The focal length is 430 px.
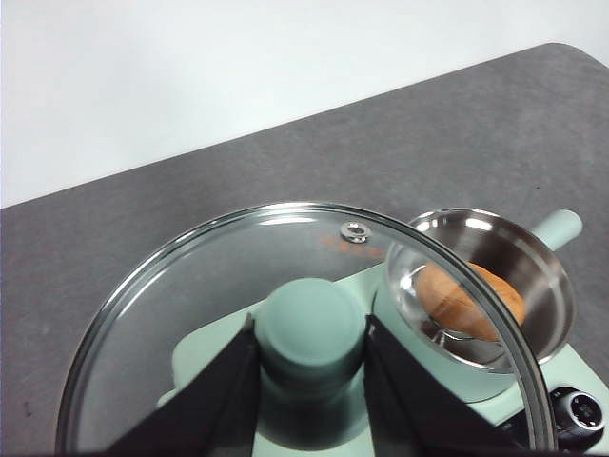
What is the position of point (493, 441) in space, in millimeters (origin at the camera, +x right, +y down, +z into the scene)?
(28, 33, 68)

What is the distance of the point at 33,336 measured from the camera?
0.464 meters

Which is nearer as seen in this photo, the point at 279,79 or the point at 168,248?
the point at 168,248

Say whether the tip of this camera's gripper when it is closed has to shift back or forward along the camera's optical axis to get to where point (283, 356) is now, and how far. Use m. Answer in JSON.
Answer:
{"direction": "back", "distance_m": 0.020}

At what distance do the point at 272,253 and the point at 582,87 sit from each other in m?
0.839

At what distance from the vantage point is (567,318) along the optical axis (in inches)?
13.84

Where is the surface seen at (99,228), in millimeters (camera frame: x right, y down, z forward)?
(-270, -1, 553)

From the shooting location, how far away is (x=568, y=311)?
355 mm

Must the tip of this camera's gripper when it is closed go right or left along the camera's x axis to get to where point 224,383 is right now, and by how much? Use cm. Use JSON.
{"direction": "left", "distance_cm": 1.9}

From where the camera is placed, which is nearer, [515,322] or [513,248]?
[515,322]

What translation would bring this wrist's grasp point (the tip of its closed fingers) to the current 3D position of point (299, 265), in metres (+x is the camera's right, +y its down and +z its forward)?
(-0.006, -0.014, 0.063)

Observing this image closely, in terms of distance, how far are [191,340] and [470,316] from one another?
22.1cm

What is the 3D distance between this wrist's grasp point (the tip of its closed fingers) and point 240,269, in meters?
0.068

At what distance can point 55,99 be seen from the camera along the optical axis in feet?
1.640

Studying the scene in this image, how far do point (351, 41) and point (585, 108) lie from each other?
437 millimetres

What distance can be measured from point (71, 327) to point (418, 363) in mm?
479

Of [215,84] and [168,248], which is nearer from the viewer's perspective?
[168,248]

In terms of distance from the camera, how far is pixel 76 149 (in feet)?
1.834

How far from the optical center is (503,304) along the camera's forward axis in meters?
0.163

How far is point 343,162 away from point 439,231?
0.270m

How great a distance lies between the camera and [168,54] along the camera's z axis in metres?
0.526

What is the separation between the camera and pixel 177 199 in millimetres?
588

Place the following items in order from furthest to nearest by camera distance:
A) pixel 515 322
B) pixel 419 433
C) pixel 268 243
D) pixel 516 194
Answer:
pixel 516 194 → pixel 268 243 → pixel 515 322 → pixel 419 433

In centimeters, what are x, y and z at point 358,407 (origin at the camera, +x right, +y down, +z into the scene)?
(1.3, 4.8, 11.7)

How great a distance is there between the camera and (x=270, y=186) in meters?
0.610

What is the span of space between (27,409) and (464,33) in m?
0.817

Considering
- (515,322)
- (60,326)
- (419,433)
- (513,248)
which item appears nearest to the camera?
(419,433)
